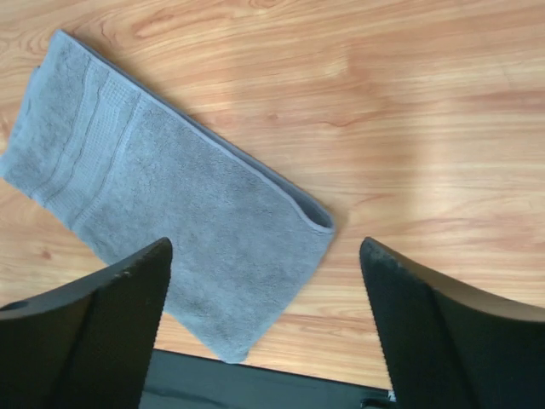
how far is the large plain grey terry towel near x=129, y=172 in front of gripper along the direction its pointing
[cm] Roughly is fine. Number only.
16

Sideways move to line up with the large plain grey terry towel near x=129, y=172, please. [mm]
142 to the left

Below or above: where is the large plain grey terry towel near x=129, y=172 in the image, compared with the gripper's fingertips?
above

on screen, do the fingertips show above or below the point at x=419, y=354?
above

